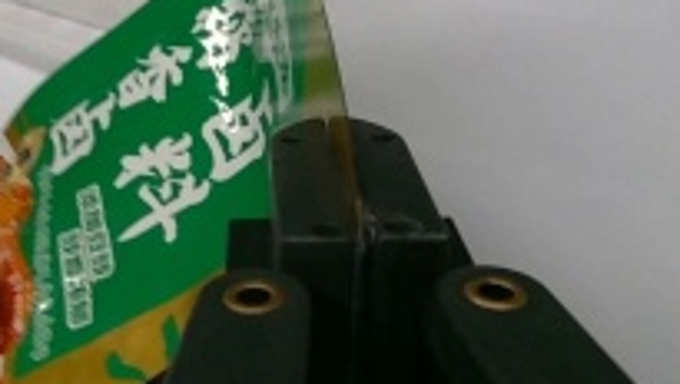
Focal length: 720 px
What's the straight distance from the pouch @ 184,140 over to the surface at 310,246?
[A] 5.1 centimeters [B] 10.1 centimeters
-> B
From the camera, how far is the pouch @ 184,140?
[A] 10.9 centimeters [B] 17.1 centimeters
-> B
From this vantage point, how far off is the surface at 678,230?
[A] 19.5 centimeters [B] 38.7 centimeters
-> A
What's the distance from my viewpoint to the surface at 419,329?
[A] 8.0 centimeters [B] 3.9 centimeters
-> A
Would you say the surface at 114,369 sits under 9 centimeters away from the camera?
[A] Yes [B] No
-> B
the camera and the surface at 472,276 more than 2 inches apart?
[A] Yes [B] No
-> A
